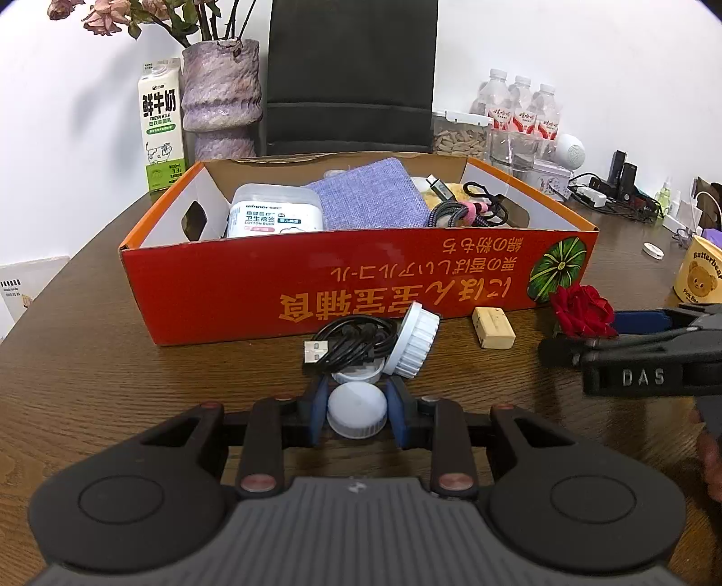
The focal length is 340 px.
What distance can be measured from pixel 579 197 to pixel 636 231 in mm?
145

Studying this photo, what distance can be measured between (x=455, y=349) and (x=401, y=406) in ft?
0.337

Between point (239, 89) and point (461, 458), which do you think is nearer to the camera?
point (461, 458)

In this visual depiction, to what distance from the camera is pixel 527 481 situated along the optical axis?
5.5 centimetres

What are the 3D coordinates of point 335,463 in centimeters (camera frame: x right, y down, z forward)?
(-1.0, 7.3, 14.1)

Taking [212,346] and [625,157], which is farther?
[625,157]

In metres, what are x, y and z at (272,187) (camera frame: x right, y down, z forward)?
(-0.060, -0.080, 0.222)

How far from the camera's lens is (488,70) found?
0.513m

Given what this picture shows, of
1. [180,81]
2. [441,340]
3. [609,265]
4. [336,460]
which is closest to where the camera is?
[336,460]

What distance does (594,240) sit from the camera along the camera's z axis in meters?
0.214

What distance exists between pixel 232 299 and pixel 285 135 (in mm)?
384

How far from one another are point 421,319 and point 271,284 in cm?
8.1

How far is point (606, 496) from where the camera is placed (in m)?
0.044

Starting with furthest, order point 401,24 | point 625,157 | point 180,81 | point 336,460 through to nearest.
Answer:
point 625,157, point 180,81, point 401,24, point 336,460

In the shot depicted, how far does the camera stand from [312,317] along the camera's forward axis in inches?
7.84

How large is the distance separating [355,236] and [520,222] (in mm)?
216

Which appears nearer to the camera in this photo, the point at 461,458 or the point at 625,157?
the point at 461,458

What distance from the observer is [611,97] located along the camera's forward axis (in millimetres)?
526

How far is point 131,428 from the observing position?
0.462ft

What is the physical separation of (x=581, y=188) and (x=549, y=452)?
2.337 ft

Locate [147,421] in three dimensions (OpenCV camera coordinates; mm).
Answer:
(-112, 64, 146)

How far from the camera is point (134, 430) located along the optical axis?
14.0cm

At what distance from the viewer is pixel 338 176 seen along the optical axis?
29.9 cm
